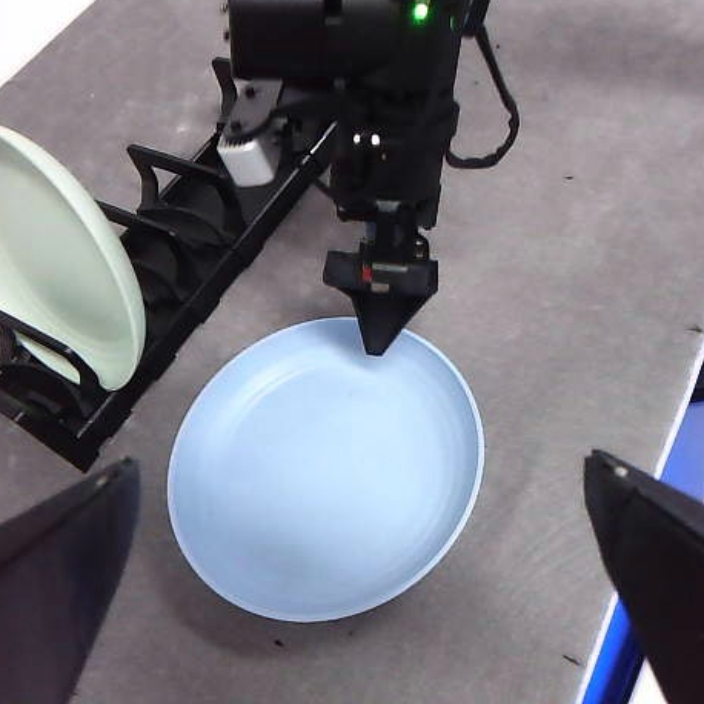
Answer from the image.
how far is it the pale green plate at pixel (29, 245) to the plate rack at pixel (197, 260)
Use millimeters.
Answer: 120
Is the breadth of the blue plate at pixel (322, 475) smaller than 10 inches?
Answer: yes
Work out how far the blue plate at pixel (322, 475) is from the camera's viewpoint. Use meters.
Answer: 0.446
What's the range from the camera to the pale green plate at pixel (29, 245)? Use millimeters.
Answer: 490
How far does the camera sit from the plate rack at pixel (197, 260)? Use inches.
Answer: 21.8
